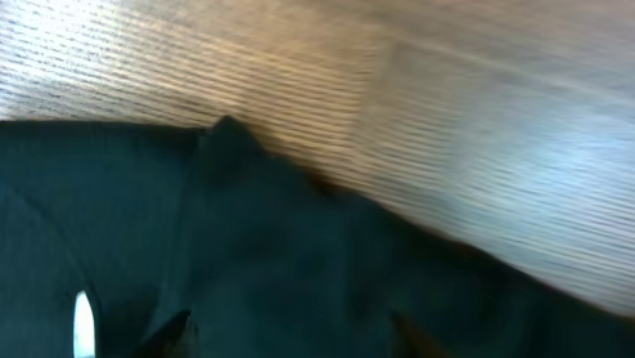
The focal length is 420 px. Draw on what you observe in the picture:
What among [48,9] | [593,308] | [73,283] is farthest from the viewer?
[593,308]

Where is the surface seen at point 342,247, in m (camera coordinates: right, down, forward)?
(0.009, 0.025, 0.152)

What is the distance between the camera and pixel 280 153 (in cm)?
13.8

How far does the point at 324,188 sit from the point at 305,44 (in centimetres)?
4.8

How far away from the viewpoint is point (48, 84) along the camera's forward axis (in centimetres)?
12.0

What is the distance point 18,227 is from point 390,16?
0.448 ft

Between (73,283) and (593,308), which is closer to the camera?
(73,283)

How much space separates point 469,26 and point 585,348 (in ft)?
0.51

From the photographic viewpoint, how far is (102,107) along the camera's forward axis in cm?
12.5

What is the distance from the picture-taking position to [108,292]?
0.463 ft

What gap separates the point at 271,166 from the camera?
0.14 m

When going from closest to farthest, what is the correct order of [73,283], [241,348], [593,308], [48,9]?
[48,9] → [73,283] → [241,348] → [593,308]

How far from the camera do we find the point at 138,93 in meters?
0.12

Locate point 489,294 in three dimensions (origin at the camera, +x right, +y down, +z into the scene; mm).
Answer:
(69, 47, 172)

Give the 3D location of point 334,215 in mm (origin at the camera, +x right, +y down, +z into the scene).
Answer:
(6, 13, 147)

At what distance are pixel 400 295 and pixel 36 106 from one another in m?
0.14

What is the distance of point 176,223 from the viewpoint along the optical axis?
137 mm

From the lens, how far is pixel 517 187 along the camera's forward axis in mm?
157

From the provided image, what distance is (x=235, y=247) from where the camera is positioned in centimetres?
14.5

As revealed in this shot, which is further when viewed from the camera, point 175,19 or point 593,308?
point 593,308

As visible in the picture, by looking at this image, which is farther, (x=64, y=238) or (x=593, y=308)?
(x=593, y=308)

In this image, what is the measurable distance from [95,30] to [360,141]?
3.45 inches

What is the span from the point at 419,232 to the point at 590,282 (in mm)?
82
